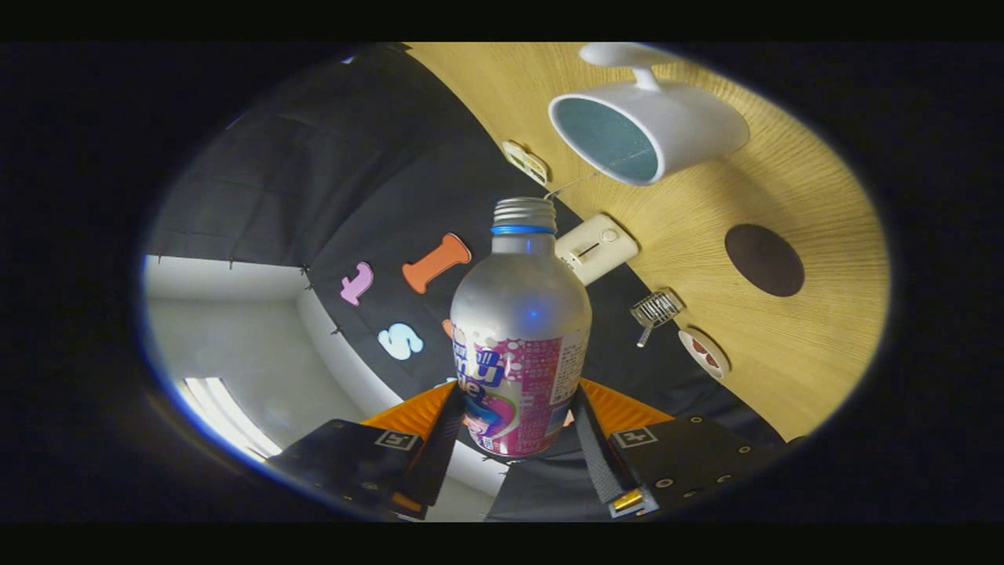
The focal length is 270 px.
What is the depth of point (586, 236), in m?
0.430
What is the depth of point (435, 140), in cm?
79.6
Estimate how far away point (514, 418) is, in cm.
10.8
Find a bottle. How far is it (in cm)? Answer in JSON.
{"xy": [521, 311], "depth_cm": 9.5}
